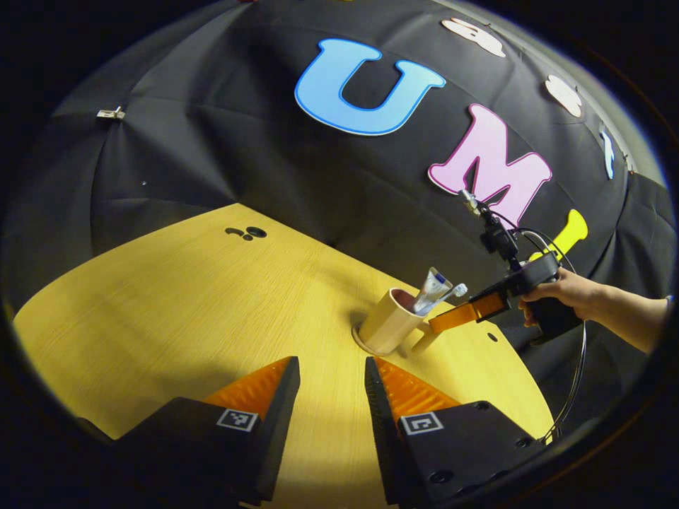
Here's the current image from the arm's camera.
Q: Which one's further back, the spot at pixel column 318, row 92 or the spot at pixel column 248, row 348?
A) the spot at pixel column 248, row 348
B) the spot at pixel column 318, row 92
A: B)
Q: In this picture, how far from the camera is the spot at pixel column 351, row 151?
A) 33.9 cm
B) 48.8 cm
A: B)
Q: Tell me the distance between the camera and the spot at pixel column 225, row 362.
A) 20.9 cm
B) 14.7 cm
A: A)
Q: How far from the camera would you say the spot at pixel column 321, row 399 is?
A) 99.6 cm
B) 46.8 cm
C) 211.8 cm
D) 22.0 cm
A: D)
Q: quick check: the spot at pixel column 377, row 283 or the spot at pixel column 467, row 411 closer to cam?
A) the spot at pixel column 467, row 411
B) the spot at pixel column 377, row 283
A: A)
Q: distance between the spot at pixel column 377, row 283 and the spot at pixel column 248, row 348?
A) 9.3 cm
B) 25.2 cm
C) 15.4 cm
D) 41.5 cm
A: D)
